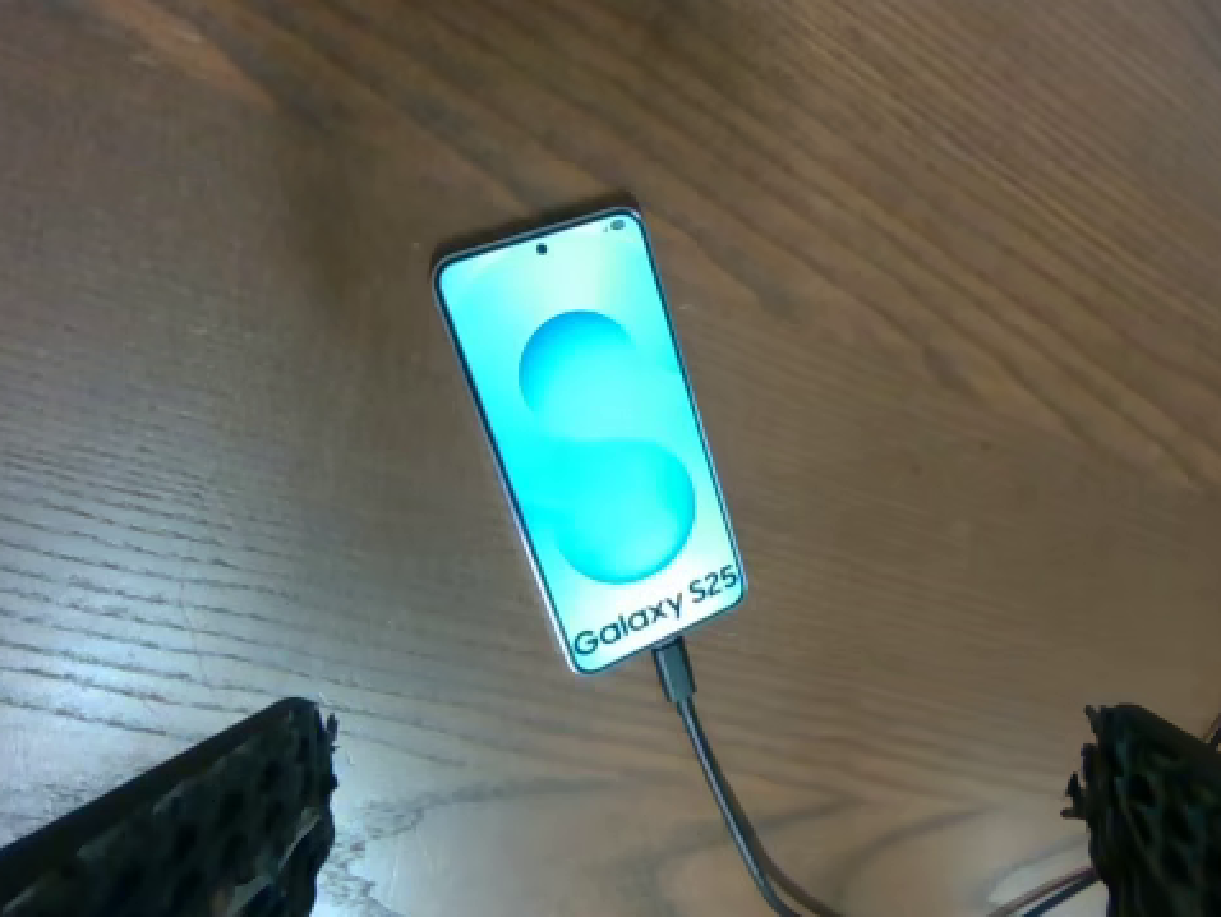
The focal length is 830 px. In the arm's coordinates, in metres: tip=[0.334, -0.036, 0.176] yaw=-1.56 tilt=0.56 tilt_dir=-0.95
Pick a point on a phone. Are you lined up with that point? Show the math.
Phone: at (553, 292)
Spot straight below the gripper: (425, 487)
Error right in the picture ≈ 0.039 m
Error up in the picture ≈ 0.061 m
Picture right, in the arm's axes = (cos(yaw), sin(yaw)) = (cos(-1.56), sin(-1.56)) = (0.011, -1.000)
Picture up, in the arm's axes = (-sin(yaw), cos(yaw)) = (1.000, 0.011)
Move = error right × picture right + error up × picture up = 0.039 × (0.011, -1.000) + 0.061 × (1.000, 0.011) = (0.061, -0.038) m
New position = tip + move = (0.334, -0.036) + (0.061, -0.038) = (0.395, -0.074) m
Distance to move = √(0.061² + (-0.038)²) = 0.072 m
Lined up (within 0.02 m)? 0.072 ≥ 0.02, so no
